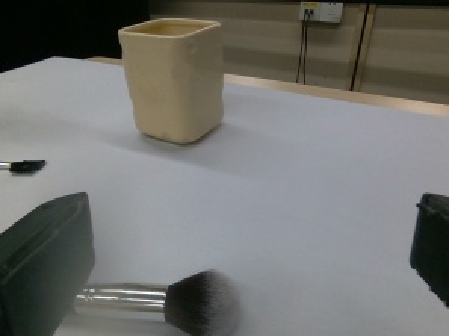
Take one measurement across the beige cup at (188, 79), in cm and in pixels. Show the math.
Physical span ≈ 9.6 cm
Endpoints: (127, 85), (222, 76)
Apparent span = √((222 − 127)² + (85 − 76)²) = 95 px
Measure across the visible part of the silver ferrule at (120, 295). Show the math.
Physical span ≈ 1.3 cm
Endpoints: (119, 309), (121, 284)
Apparent span = √((121 − 119)² + (309 − 284)²) = 25 px
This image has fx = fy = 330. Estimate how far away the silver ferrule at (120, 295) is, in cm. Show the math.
Distance from the camera = focal length × physical span ÷ apparent span = 330 × 1.3 ÷ 25 = 17.2 cm
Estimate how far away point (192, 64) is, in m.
0.297
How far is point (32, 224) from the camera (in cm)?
6.8
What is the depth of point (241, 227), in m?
0.240
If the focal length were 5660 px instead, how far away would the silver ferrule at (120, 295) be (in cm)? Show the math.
Distance from the camera = focal length × physical span ÷ apparent span = 5660 × 1.3 ÷ 25 = 294.3 cm
